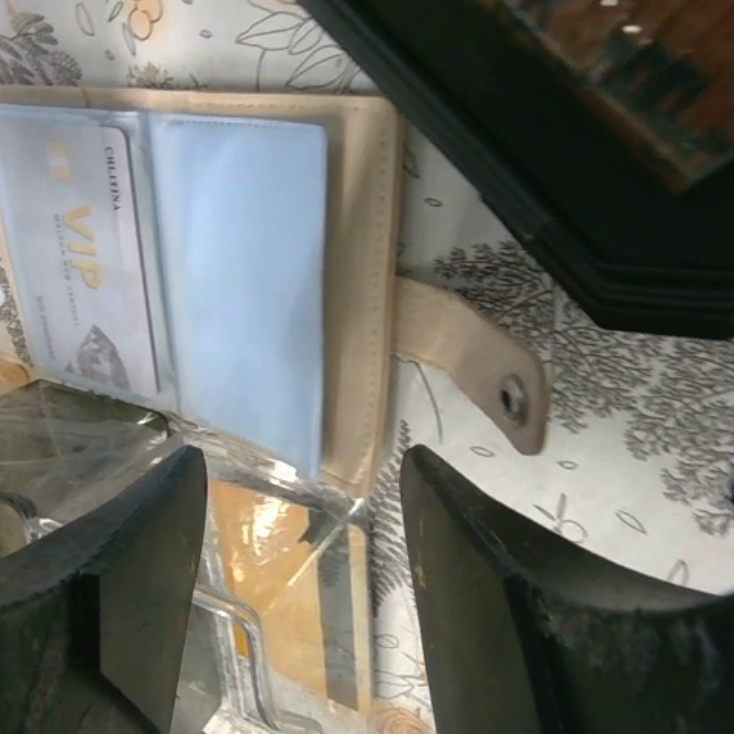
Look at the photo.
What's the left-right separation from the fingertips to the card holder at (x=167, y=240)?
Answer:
3.9 cm left
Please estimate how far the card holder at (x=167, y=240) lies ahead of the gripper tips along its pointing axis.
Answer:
7.0 cm
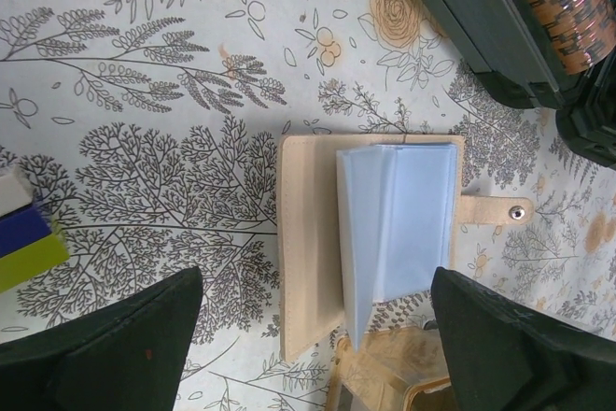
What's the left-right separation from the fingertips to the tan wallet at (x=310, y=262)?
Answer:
0.5 cm left
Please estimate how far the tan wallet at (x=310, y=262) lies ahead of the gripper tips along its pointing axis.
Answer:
2.9 cm
